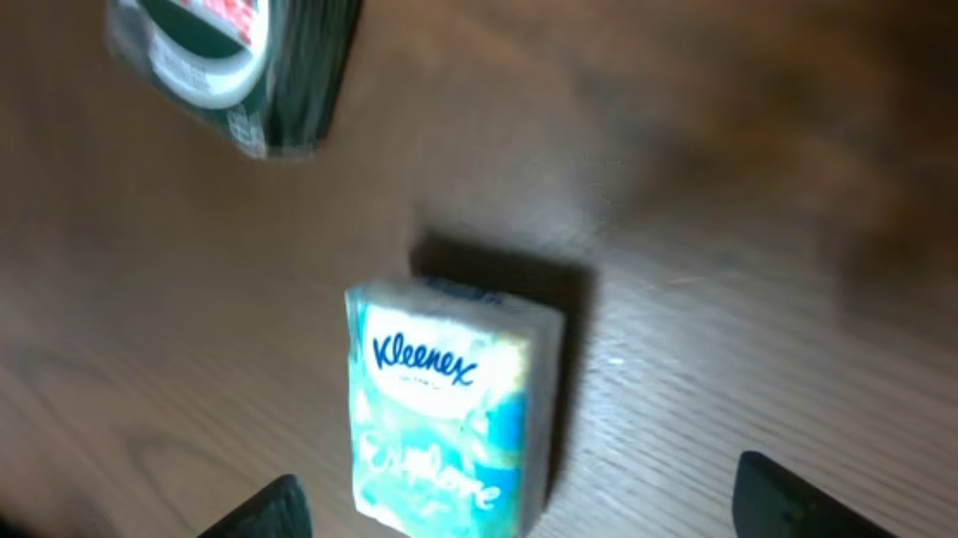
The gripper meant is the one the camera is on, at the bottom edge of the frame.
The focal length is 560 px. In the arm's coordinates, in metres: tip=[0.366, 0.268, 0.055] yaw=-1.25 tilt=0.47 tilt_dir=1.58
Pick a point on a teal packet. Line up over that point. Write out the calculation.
Teal packet: at (455, 345)
Going straight down, the gripper lands at: (610, 378)
Gap right in the picture ~ -0.029 m
Gap up in the picture ~ 0.014 m
Picture right, in the arm's axes = (cos(yaw), sin(yaw)) = (cos(-1.25), sin(-1.25)) = (0.315, -0.949)
Picture up, in the arm's axes = (-sin(yaw), cos(yaw)) = (0.949, 0.315)
Move = gap right * picture right + gap up * picture up = -0.029 * (0.315, -0.949) + 0.014 * (0.949, 0.315) = (0.004, 0.032) m
New position = tip + move = (0.366, 0.268) + (0.004, 0.032) = (0.370, 0.300) m
Distance to move = sqrt(0.004**2 + 0.032**2) = 0.032 m
Already lined up (within 0.02 m)? 0.032 >= 0.02, so no
